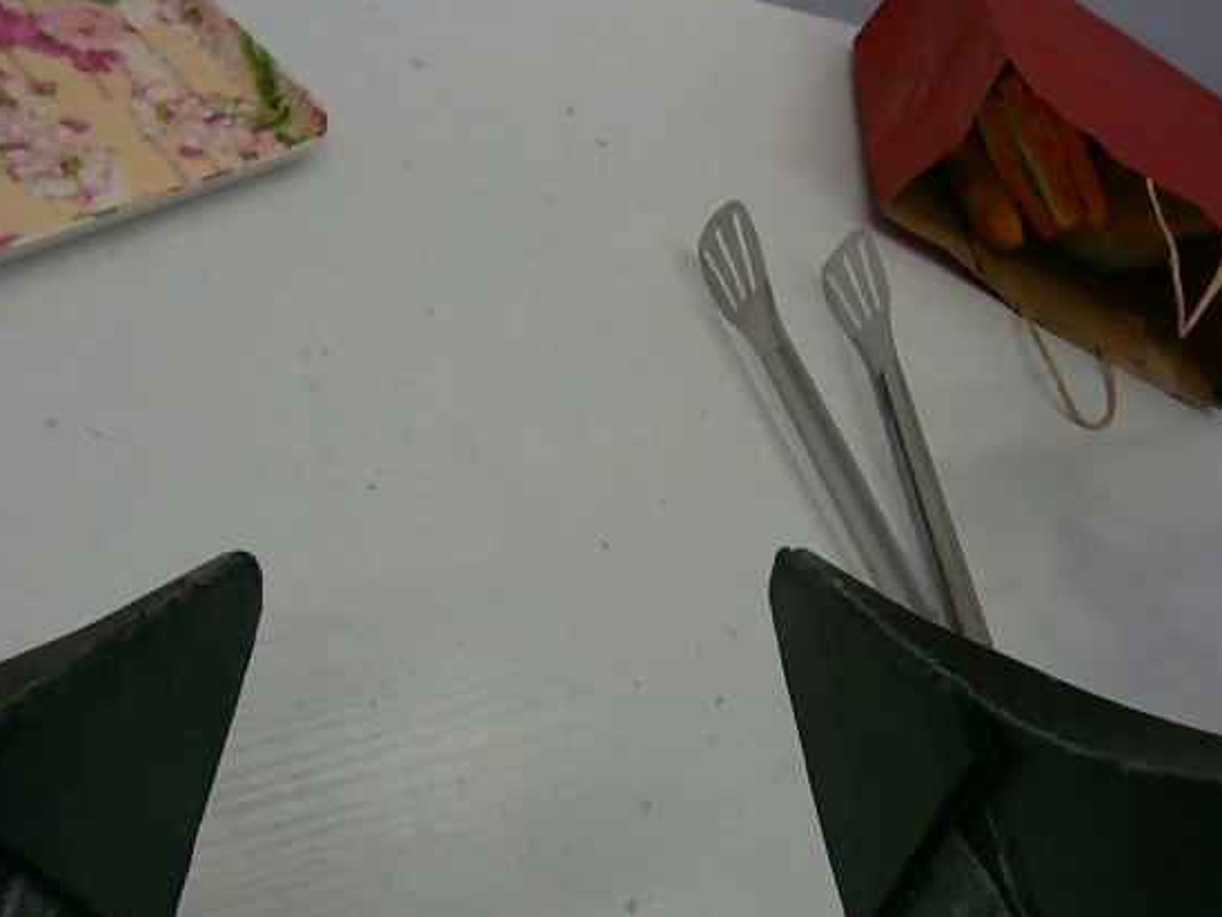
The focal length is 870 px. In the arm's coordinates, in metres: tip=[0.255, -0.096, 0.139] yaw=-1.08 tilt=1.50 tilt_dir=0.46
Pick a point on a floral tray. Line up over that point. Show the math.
Floral tray: at (52, 85)
Going straight down, the gripper lands at: (354, 766)
Gap right in the picture ≈ -0.157 m
Gap up in the picture ≈ 0.238 m
Picture right, in the arm's axes = (cos(yaw), sin(yaw)) = (cos(-1.08), sin(-1.08)) = (0.471, -0.882)
Picture up, in the arm's axes = (-sin(yaw), cos(yaw)) = (0.882, 0.471)
Move = gap right × picture right + gap up × picture up = -0.157 × (0.471, -0.882) + 0.238 × (0.882, 0.471) = (0.136, 0.251) m
Goal = tip + move = (0.255, -0.096) + (0.136, 0.251) = (0.391, 0.155) m
Distance to move = √(0.136² + 0.251²) = 0.285 m
Lined up to begin with (within 0.02 m)? 0.285 ≥ 0.02, so no
